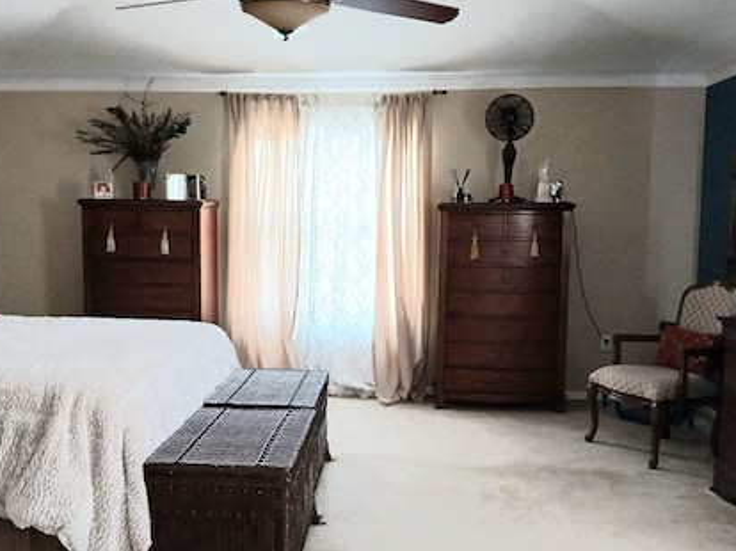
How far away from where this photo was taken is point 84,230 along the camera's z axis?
5926 mm

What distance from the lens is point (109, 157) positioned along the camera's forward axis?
6.43m

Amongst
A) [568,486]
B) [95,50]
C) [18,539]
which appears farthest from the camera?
[95,50]

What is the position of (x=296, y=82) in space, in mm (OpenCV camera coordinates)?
(-554, -1468, 6375)

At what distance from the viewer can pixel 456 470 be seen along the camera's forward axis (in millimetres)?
4632

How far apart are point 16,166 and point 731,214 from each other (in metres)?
5.24

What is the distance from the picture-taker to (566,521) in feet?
12.8

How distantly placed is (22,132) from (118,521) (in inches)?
176

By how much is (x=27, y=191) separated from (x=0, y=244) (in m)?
0.49

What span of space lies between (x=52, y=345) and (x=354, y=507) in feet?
5.35

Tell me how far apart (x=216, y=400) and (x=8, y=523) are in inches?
45.2

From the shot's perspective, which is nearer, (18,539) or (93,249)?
(18,539)

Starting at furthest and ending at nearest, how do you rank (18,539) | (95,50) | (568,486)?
(95,50)
(568,486)
(18,539)

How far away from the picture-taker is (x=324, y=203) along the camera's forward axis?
21.1 feet

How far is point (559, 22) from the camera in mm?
5107

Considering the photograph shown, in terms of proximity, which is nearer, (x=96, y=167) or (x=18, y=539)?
(x=18, y=539)

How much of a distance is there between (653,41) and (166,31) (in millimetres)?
3081

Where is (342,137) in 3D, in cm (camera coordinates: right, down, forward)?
(-20, -105, 639)

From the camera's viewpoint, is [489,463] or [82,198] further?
[82,198]

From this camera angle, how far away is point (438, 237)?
6.28m

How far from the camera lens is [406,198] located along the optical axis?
6300 millimetres

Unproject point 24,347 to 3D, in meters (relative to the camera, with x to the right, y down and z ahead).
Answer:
(-1.52, 0.32, 3.57)

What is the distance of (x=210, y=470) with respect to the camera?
292 centimetres
